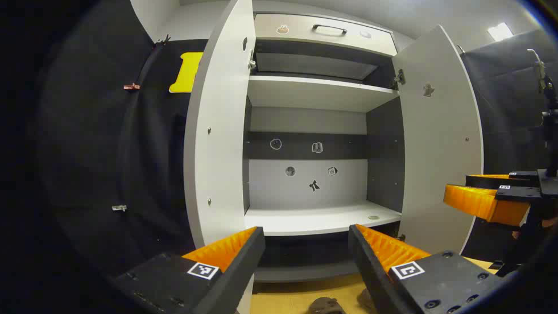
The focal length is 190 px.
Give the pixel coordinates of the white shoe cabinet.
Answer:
(318,94)

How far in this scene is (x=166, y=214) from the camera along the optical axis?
832 millimetres

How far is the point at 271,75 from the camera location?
735 millimetres

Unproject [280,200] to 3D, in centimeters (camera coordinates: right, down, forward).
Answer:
(0.1, 19.7, 70.8)

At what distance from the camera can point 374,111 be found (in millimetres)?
642

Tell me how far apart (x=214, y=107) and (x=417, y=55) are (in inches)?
21.84

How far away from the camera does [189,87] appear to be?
0.87m

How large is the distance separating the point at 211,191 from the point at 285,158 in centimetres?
50.0

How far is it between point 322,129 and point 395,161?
327 mm

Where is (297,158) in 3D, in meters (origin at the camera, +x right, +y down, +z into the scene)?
(0.071, 0.009, 0.714)

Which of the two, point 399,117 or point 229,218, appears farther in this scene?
point 399,117

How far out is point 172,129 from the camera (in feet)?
2.84

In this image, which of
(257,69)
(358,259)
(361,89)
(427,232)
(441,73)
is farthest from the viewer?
(257,69)

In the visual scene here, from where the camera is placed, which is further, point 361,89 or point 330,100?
point 330,100

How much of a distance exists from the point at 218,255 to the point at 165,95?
3.493ft

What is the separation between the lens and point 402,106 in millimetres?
453

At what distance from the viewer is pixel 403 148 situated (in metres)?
0.47

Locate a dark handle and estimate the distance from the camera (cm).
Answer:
(329, 29), 45.6 cm

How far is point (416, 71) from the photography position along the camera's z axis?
356 millimetres

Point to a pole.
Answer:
(552, 123)
